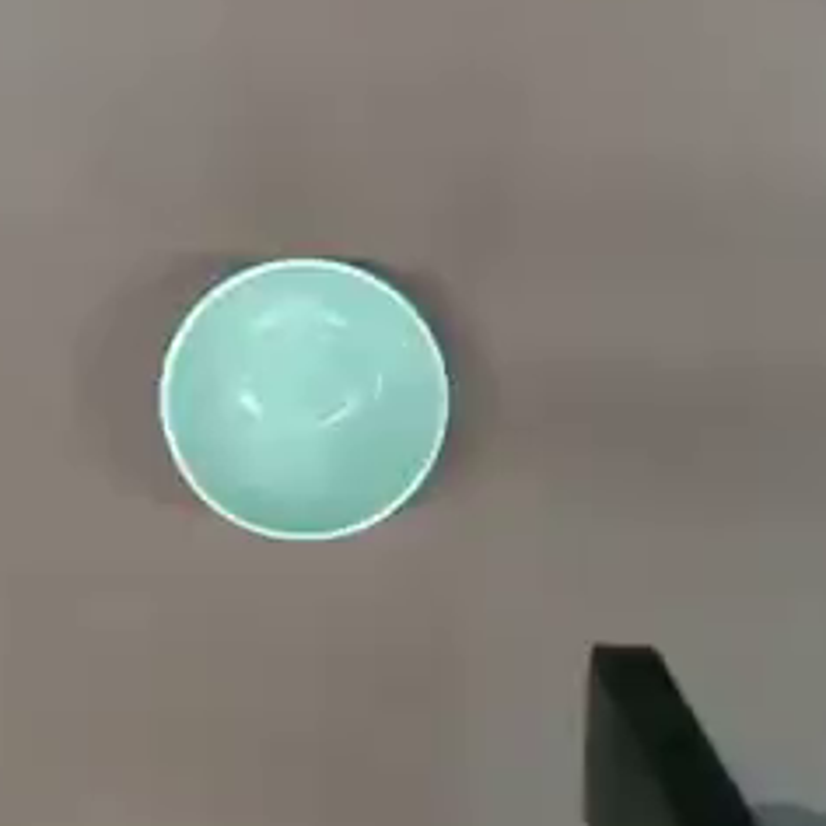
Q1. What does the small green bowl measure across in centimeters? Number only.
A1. 13

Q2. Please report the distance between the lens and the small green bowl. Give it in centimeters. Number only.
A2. 62

